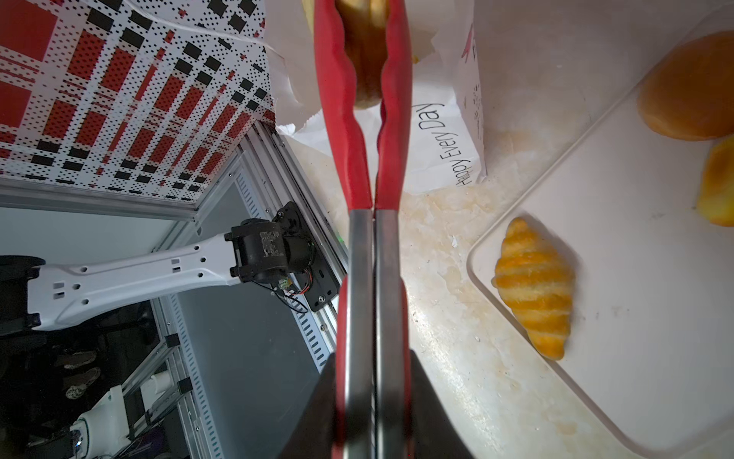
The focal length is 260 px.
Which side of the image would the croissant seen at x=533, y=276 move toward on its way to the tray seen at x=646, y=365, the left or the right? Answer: right
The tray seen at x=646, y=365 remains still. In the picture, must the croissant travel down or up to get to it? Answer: down
